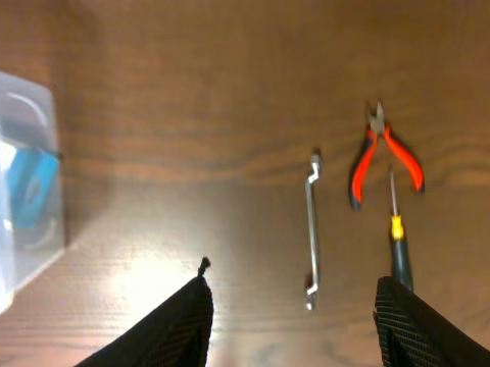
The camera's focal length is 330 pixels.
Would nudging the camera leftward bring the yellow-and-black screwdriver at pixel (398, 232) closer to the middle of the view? no
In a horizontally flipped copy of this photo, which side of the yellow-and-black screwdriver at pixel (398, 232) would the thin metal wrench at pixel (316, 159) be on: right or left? right
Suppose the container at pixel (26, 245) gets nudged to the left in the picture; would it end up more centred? no
